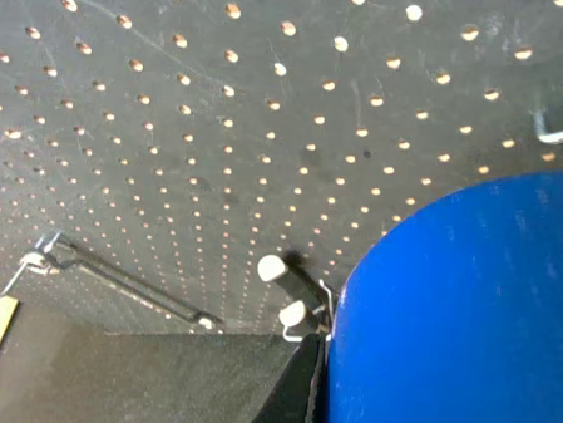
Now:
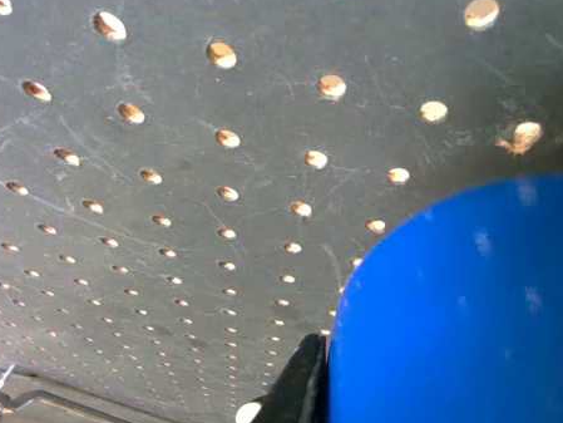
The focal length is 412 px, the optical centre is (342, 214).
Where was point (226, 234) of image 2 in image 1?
[278, 70]
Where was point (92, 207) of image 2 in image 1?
[178, 42]
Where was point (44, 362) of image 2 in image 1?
[88, 228]
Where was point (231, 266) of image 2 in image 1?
[276, 106]
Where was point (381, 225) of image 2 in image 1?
[397, 62]
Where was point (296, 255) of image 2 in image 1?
[329, 93]
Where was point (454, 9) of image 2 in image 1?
out of view
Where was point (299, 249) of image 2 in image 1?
[332, 86]
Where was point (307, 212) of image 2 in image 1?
[344, 48]
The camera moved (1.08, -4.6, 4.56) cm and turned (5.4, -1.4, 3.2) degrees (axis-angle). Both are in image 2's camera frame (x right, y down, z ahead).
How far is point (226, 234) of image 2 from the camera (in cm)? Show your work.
In image 1: (278, 70)
Lens distortion: small
Corrected for the turn = (278, 70) rotated by (-5.4, 1.4, -3.2) degrees = (283, 116)
Disparity in y = 116 - 234 = -118 px
Pixels from centre = 116 - 214 = -98 px
Depth = (focal length * move down - pixels from centre * move ahead) / disparity = (412 * (-4.6) - (-98) * 4.56) / (-118) = (-1895.2 - (-446.88)) / (-118) = -1448.32 / (-118) = 12.3 cm
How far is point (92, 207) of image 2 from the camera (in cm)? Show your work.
In image 1: (178, 42)
Lens distortion: small
Corrected for the turn = (178, 42) rotated by (-5.4, 1.4, -3.2) degrees = (187, 96)
Disparity in y = 96 - 207 = -111 px
Pixels from centre = 96 - 214 = -118 px
Depth = (focal length * move down - pixels from centre * move ahead) / disparity = (412 * (-4.6) - (-118) * 4.56) / (-111) = (-1895.2 - (-538.08)) / (-111) = -1357.12 / (-111) = 12.2 cm
